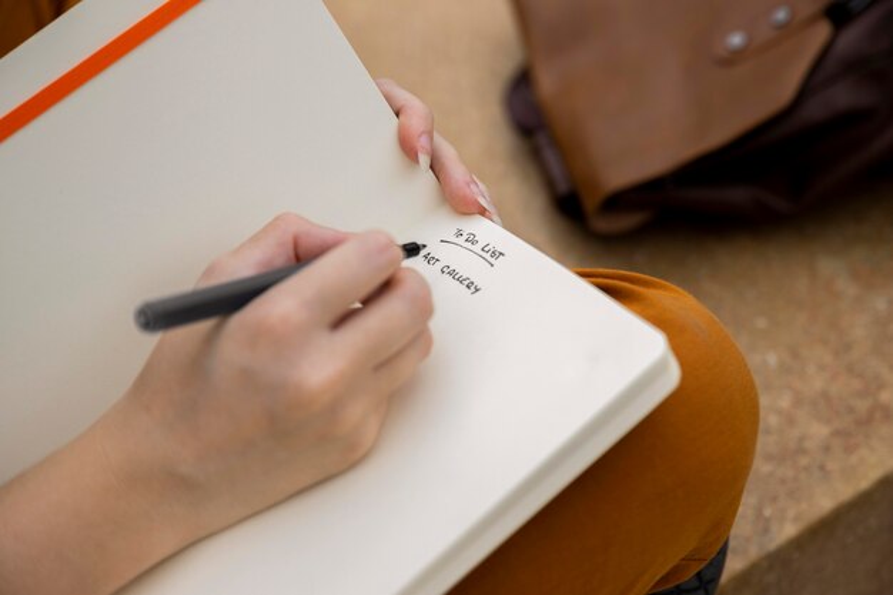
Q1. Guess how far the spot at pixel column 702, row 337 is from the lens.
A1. ~729 mm

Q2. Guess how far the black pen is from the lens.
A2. ~617 mm

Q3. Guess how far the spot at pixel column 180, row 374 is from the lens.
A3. ~647 mm

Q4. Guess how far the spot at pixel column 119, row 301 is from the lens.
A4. ~713 mm

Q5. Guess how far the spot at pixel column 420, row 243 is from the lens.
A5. ~741 mm

